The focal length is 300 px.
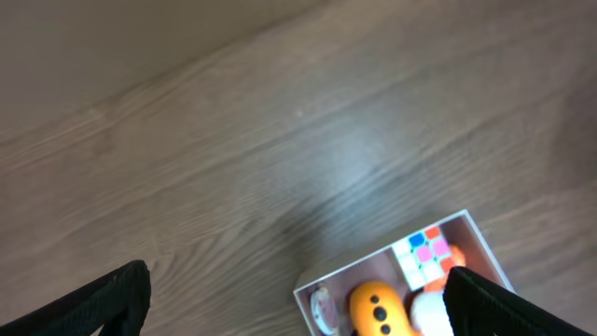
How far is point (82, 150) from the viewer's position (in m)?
0.44

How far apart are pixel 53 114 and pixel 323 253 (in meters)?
0.43

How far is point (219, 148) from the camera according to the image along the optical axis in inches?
16.76

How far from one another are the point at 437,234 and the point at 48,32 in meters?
0.47

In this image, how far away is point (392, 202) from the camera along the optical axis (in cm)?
39.4

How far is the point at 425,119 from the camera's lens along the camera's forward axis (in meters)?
0.41

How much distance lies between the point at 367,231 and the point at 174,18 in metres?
0.35

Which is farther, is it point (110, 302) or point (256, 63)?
point (256, 63)

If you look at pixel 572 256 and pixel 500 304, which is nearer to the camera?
pixel 500 304

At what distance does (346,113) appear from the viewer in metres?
0.42

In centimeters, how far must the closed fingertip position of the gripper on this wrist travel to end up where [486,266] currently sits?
29.5

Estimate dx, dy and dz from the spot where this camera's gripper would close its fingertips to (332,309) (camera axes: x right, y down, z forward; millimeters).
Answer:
(39, 134, 265)

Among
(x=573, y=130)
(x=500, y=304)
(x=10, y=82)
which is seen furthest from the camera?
(x=573, y=130)

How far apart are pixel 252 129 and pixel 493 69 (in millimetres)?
340

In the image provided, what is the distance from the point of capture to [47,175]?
1.440 feet

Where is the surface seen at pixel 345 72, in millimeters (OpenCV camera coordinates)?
(64, -136, 428)

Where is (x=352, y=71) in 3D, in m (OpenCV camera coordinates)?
(0.073, -0.137, 0.428)

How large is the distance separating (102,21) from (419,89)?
1.287ft

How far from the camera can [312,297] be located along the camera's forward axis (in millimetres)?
327

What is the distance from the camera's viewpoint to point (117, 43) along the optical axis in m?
0.36

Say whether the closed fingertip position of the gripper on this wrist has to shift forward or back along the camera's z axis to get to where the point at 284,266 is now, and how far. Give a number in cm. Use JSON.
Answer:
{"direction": "forward", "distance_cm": 30.0}

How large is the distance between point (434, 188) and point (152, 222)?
1.254ft

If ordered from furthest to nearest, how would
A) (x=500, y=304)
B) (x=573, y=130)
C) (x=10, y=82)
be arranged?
(x=573, y=130) → (x=10, y=82) → (x=500, y=304)

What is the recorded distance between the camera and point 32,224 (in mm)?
430

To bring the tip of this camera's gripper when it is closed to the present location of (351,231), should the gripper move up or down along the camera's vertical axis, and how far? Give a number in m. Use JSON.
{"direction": "down", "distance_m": 0.048}

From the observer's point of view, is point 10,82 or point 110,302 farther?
point 10,82

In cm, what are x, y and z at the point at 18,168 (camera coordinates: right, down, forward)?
(-41.8, 0.0, 44.4)
